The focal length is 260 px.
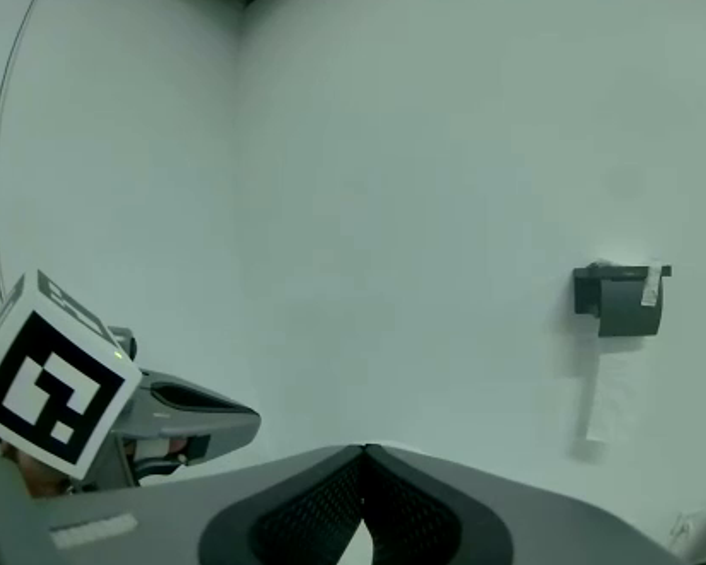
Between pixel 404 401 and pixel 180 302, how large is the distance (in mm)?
787

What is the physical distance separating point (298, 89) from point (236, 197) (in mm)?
474

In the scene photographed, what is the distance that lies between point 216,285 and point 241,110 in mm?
783

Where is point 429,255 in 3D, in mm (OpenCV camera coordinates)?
(191, -71, 632)

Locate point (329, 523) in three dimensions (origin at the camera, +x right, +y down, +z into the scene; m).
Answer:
(-0.010, 0.085, 0.068)

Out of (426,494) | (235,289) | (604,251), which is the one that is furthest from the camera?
(235,289)

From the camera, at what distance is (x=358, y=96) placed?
73.3 cm

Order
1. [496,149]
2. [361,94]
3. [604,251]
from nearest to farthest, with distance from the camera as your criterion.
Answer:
[604,251]
[496,149]
[361,94]

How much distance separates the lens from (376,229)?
70.4cm

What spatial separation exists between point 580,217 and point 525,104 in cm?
30.4

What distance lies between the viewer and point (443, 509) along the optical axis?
0.052 metres

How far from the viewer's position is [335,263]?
0.772 metres

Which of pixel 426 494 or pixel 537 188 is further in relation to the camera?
pixel 537 188

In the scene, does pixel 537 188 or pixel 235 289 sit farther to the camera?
pixel 235 289

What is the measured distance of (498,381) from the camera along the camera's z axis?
53.9 cm

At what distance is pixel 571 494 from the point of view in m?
0.405

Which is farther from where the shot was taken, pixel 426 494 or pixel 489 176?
pixel 489 176

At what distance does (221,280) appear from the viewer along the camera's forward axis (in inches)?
36.62

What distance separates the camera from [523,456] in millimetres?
487

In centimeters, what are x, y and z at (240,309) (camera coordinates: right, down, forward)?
(-44.7, 9.9, 97.7)

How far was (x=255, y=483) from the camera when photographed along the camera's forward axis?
6.3 centimetres

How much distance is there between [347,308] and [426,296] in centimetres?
23.5

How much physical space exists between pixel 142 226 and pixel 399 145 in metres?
0.811
